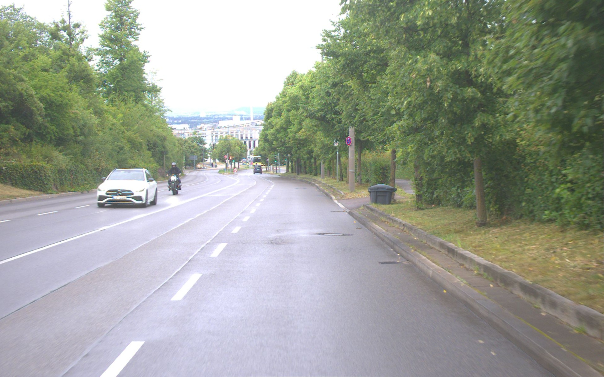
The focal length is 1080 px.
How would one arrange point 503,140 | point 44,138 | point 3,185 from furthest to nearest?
point 44,138, point 3,185, point 503,140

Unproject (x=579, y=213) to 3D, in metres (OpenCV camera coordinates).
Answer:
(3.98, 0.40, 15.35)

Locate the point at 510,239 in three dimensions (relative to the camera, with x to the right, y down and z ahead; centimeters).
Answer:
(328, 85, 1681)

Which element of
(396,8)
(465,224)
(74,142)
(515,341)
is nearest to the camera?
(515,341)

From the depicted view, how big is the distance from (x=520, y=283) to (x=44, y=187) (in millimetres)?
41832

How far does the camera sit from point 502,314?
35.3 ft

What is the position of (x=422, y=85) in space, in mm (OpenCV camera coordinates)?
(1978, -1598, 17418)

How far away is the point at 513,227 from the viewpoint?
59.8 feet

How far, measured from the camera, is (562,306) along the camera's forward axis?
996cm

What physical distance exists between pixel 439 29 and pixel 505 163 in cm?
267

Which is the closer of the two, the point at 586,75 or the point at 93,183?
the point at 586,75

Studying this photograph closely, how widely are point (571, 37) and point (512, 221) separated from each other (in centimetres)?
1204

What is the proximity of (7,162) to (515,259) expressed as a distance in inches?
1567

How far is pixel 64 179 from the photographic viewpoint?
53.9 m

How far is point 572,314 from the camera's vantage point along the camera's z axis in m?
9.55

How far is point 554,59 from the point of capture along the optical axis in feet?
28.4

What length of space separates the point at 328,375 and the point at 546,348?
1.87 m

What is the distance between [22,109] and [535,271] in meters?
44.8

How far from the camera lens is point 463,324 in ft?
35.8

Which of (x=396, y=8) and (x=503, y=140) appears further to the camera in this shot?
(x=396, y=8)

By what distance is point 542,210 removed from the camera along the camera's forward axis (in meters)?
17.8

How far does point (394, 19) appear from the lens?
1914 centimetres
